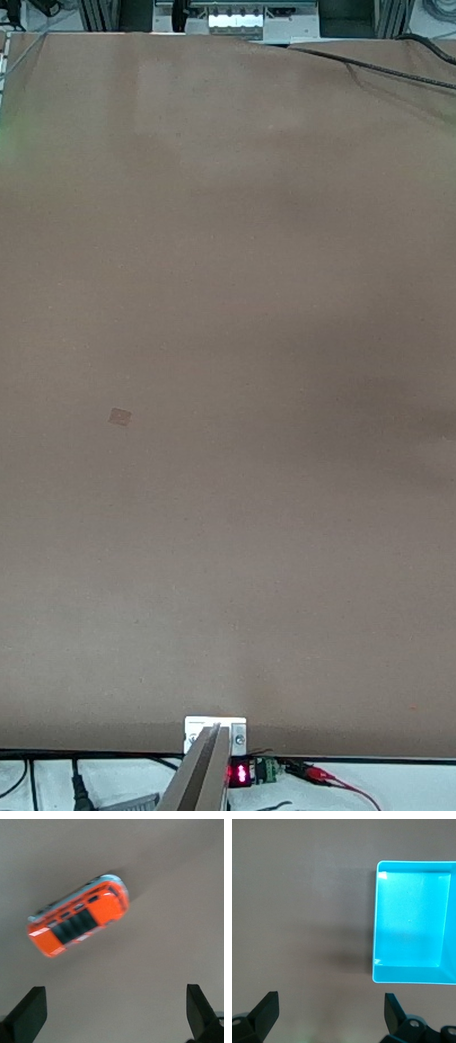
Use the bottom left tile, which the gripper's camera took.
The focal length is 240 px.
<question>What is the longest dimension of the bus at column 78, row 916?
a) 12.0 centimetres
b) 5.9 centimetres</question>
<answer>a</answer>
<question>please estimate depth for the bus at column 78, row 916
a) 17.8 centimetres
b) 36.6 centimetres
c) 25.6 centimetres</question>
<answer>c</answer>
